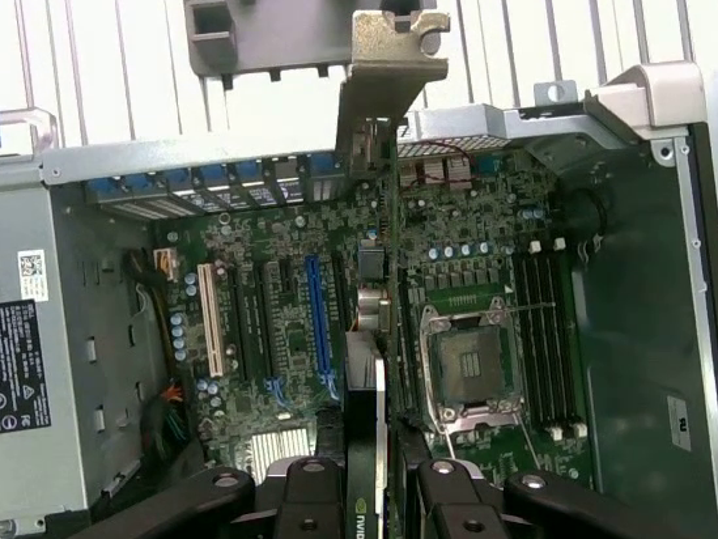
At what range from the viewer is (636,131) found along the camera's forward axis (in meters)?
0.27

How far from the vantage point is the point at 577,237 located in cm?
40.5

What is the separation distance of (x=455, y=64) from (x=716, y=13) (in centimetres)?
23.8

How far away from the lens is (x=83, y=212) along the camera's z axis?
282mm

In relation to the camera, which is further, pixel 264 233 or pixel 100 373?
pixel 264 233

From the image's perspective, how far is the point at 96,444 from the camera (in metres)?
0.27

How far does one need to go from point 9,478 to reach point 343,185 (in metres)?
0.25

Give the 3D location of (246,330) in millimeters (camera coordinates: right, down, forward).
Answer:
(-87, 47, 398)

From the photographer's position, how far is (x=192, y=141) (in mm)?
251

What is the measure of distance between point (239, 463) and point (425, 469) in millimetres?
326

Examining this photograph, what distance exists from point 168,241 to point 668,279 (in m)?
0.34

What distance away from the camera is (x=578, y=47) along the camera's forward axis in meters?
0.45

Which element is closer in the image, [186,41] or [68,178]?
[68,178]

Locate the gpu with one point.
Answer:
[372,327]

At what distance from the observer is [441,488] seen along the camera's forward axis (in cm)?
9.9

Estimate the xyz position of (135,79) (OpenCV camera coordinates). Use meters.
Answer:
(-0.185, -0.157, 0.416)

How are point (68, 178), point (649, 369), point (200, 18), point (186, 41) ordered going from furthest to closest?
1. point (186, 41)
2. point (200, 18)
3. point (649, 369)
4. point (68, 178)

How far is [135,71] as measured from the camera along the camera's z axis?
1.367 feet
